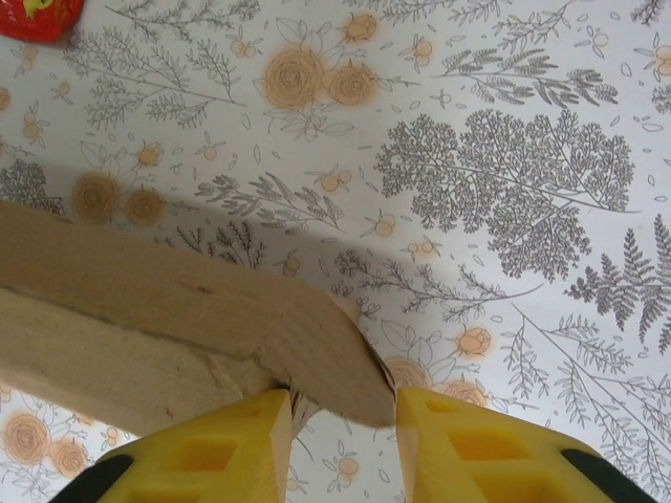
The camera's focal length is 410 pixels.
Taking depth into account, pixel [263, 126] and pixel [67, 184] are 16 centimetres apart.
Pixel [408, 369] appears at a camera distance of 27 centimetres.
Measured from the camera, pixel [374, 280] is 27 centimetres away.
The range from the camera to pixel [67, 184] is 31 centimetres.
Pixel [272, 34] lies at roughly 28 centimetres from the camera.
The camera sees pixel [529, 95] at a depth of 26 centimetres.
